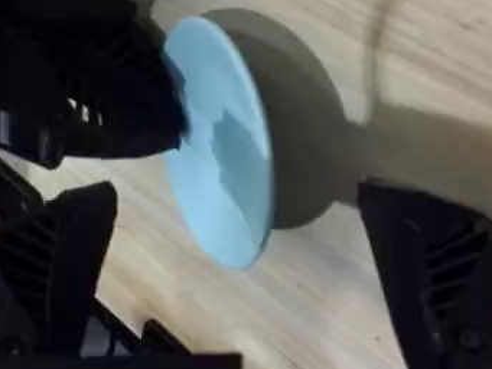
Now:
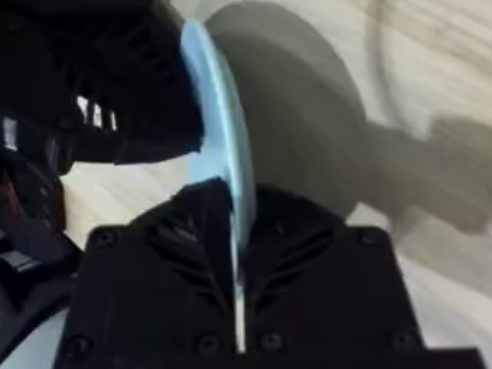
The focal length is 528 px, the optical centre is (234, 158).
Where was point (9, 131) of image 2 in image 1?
[3, 127]
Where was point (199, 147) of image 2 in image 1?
[179, 145]
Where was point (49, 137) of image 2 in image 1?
[42, 129]
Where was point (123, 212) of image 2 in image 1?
hidden
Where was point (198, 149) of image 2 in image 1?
[177, 146]
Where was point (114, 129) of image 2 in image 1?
[100, 124]
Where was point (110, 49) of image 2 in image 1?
[95, 56]
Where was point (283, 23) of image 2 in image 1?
[251, 32]
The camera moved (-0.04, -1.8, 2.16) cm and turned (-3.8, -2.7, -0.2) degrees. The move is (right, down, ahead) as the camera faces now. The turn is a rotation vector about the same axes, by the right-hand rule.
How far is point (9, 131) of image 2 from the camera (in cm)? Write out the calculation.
Same point in image 1: (3, 127)
Lens distortion: small
Corrected for the turn = (3, 127) rotated by (3.8, 2.7, 0.2) degrees = (31, 92)
Shift in y = 92 - 131 = -39 px
Pixels from centre = 92 - 158 = -66 px
Depth = (focal length × move down - pixels from centre × move ahead) / shift = (528 × (-1.8) - (-66) × 2.16) / (-39) = (-950.4 - (-142.56)) / (-39) = -807.84 / (-39) = 20.7 cm
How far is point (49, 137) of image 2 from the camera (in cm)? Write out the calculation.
Same point in image 1: (42, 129)
Lens distortion: small
Corrected for the turn = (42, 129) rotated by (3.8, 2.7, 0.2) degrees = (69, 94)
Shift in y = 94 - 137 = -43 px
Pixels from centre = 94 - 158 = -64 px
Depth = (focal length × move down - pixels from centre × move ahead) / shift = (528 × (-1.8) - (-64) × 2.16) / (-43) = (-950.4 - (-138.24)) / (-43) = -812.16 / (-43) = 18.9 cm
